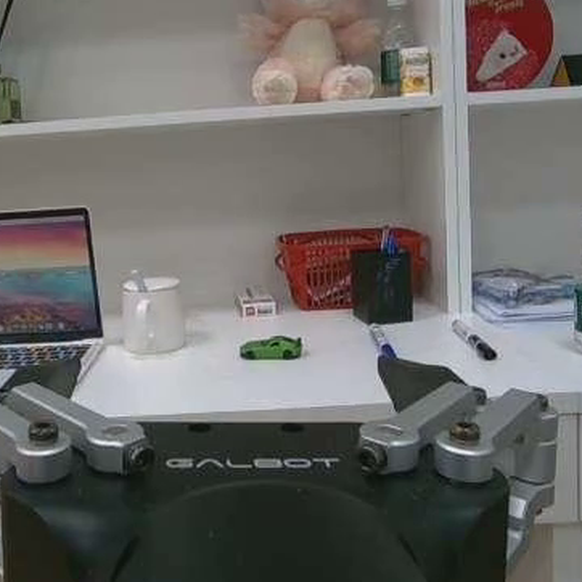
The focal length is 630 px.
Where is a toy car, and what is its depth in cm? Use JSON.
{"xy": [280, 348], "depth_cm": 83.0}
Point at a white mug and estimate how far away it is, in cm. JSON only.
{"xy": [151, 314], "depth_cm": 88.5}
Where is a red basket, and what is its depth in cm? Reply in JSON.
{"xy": [312, 259], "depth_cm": 105.4}
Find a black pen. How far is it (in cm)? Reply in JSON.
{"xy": [470, 338], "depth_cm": 83.6}
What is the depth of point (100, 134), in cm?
114.4
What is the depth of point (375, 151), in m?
1.208
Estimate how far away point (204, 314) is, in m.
1.105
